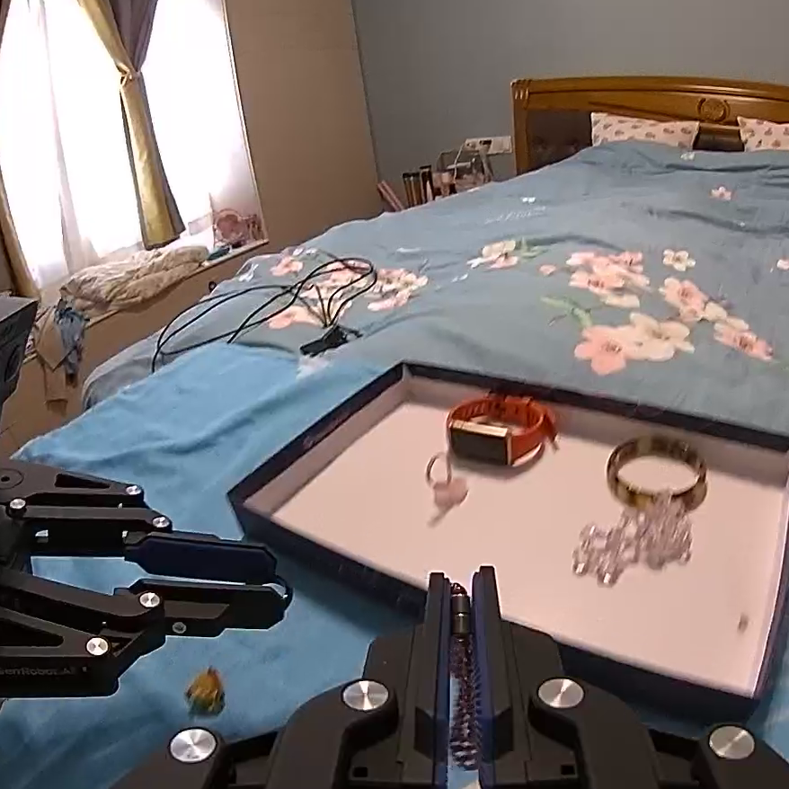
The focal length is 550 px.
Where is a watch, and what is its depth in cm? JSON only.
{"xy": [480, 437], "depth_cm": 34.6}
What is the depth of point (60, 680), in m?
0.115
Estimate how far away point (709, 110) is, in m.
1.670
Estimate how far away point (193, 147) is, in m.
2.187
